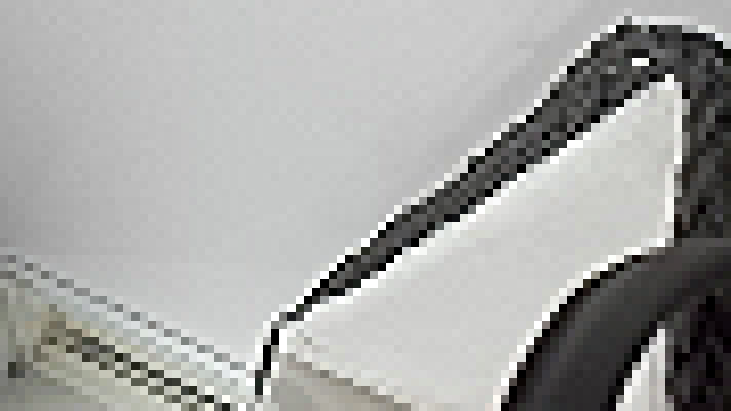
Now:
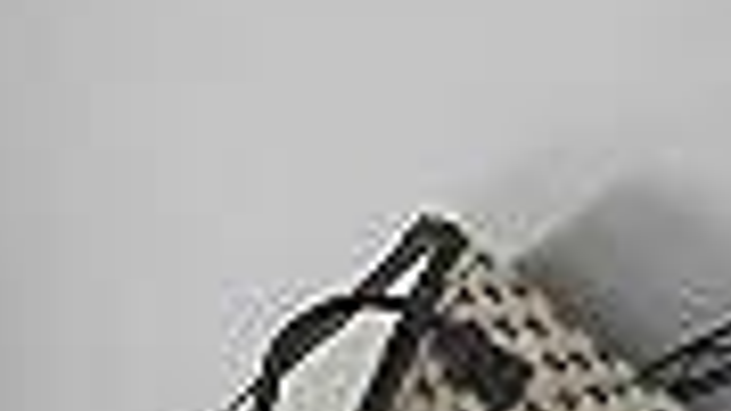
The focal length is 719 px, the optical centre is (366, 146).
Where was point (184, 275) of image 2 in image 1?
[294, 52]
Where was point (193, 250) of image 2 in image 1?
[298, 18]
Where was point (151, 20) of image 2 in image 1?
out of view
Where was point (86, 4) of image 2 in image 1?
out of view
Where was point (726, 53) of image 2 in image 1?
out of view
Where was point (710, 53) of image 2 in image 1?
out of view
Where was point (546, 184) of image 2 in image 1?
out of view
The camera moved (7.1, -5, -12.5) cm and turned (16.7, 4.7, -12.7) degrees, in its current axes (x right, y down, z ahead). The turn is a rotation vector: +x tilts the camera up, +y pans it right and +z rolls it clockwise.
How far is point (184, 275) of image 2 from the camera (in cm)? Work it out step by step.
Match in image 1: (294, 52)
Lens distortion: small
With the camera's turn undone = (294, 52) rotated by (-16.7, -4.7, 12.7) degrees = (233, 241)
Shift in x = 233 - 184 = 49 px
Pixels from centre = 233 - 366 = -133 px
Depth = (focal length · move right - pixels from centre · move ahead) / shift = (719 · 7.1 - (-133) · (-12.5)) / 49 = (5104.9 - 1662.5) / 49 = 3442.4 / 49 = 70.3 cm
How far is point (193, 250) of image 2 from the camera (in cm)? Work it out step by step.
Match in image 1: (298, 18)
Lens distortion: small
With the camera's turn undone = (298, 18) rotated by (-16.7, -4.7, 12.7) degrees = (246, 209)
Shift in x = 246 - 193 = 53 px
Pixels from centre = 246 - 366 = -120 px
Depth = (focal length · move right - pixels from centre · move ahead) / shift = (719 · 7.1 - (-120) · (-12.5)) / 53 = (5104.9 - 1500) / 53 = 3604.9 / 53 = 68.0 cm
